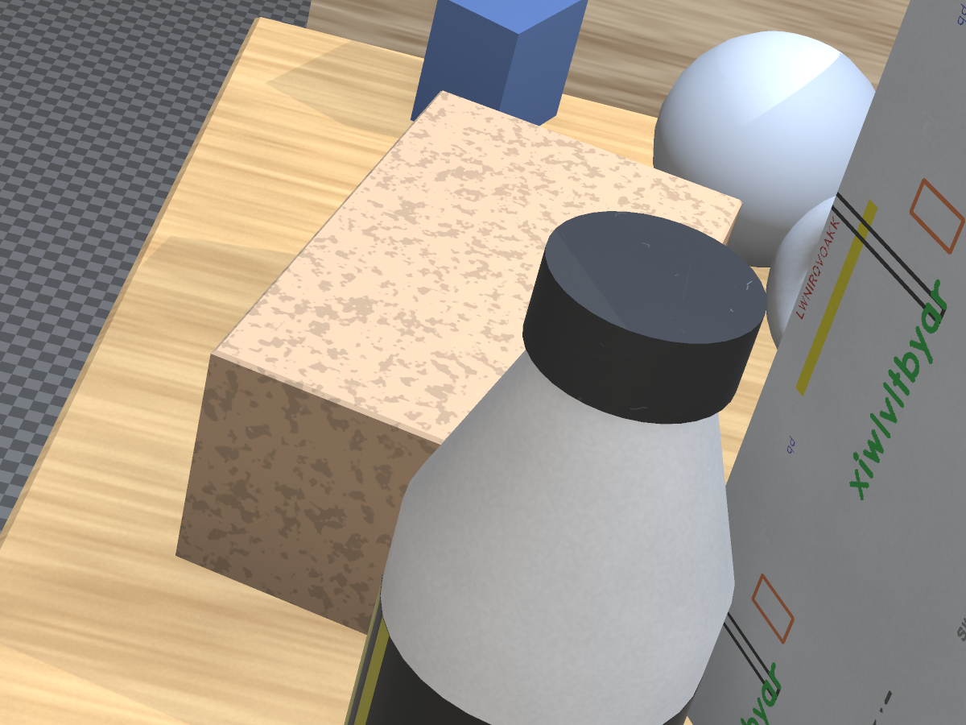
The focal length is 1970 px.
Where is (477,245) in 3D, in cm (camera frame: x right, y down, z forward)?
(-0.1, -2.6, 44.3)

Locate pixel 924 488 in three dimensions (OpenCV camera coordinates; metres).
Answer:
(0.076, 0.022, 0.340)

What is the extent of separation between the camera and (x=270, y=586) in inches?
16.39

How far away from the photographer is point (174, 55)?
2.322 metres

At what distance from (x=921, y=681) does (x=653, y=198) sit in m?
0.167

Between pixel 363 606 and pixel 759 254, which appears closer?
pixel 363 606

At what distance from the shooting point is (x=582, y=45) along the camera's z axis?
90.7cm

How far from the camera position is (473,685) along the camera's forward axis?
0.890 feet

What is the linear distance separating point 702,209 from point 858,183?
129 mm

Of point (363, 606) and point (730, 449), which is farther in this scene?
point (730, 449)

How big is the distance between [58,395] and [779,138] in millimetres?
1330

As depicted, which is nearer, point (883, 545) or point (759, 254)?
point (883, 545)

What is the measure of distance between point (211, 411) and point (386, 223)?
0.069 meters

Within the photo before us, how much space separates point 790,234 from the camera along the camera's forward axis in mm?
476

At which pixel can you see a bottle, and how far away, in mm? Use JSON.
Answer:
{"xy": [576, 500], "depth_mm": 259}

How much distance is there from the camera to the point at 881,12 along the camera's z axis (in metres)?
0.882

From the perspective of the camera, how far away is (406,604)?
0.277 metres

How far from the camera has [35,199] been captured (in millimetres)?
2015
